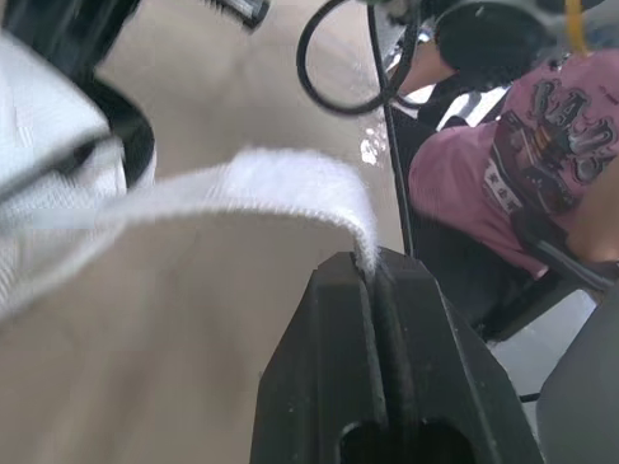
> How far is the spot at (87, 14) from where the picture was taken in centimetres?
around 16.6 centimetres
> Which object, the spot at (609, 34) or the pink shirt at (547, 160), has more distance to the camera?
the pink shirt at (547, 160)
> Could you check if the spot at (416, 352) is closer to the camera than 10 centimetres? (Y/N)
Y
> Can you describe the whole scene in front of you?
My dark gripper is at the bottom of the view, with a white strap running from it toward white fabric on the left. Another dark device reaches in at the upper left, over a plain tan surface. On the right, someone in a pink shirt with a printed graphic sits in a dark chair, near some black cable.
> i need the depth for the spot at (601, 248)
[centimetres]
around 70.4 centimetres
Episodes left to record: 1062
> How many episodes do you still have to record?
1062 episodes
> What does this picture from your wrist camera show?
A dark gripper holds one end of a white strap above a tan surface, with a person in a pink shirt seated nearby.
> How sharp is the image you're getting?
It is rather soft, with blur on the strap and the white fabric.
